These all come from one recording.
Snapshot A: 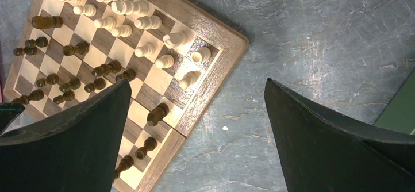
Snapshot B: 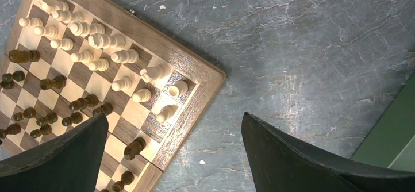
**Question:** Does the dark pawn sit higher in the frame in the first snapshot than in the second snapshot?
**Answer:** yes

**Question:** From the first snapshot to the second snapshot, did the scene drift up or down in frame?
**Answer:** down

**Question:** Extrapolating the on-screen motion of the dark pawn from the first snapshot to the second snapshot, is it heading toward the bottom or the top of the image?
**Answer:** the bottom

